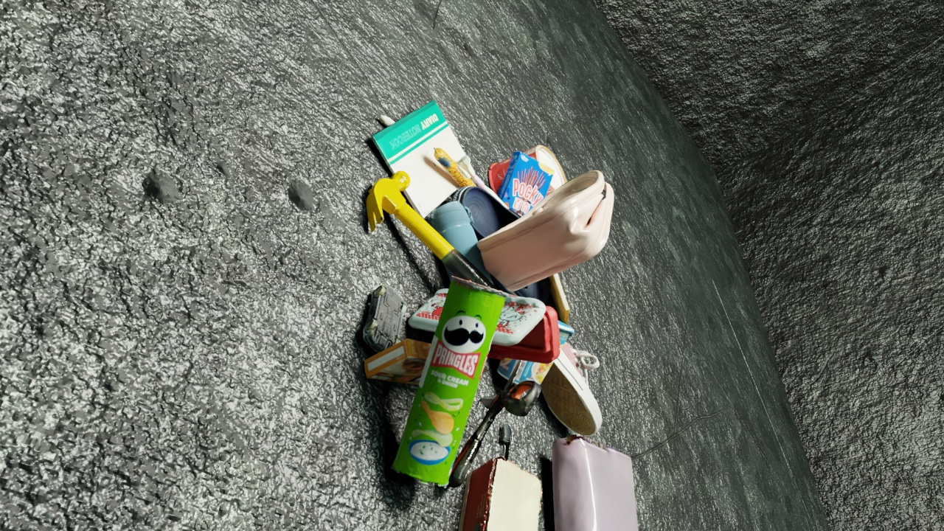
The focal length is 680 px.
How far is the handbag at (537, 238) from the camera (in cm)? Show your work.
Edges: (490, 273), (614, 191)
Physical size ≈ 23.1 cm
Size in the image = √((614 − 490)² + (273 − 191)²) = 149 px
Distance = focal length × physical size ÷ size in the image = 680 × 23.1 ÷ 149 = 105.4 cm
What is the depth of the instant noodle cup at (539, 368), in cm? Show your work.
Edges: (502, 377), (573, 328)
Physical size ≈ 13.4 cm
Size in the image = √((573 − 502)² + (377 − 328)²) = 86 px
Distance = focal length × physical size ÷ size in the image = 680 × 13.4 ÷ 86 = 106.0 cm
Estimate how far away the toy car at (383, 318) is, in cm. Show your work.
Edges: (390, 286), (374, 352)
Physical size ≈ 8.8 cm
Size in the image = √((390 − 374)² + (352 − 286)²) = 68 px
Distance = focal length × physical size ÷ size in the image = 680 × 8.8 ÷ 68 = 88.0 cm
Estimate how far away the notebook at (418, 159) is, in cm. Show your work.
Edges: (402, 117), (448, 197)
Physical size ≈ 15.3 cm
Size in the image = √((448 − 402)² + (197 − 117)²) = 92 px
Distance = focal length × physical size ÷ size in the image = 680 × 15.3 ÷ 92 = 113.1 cm
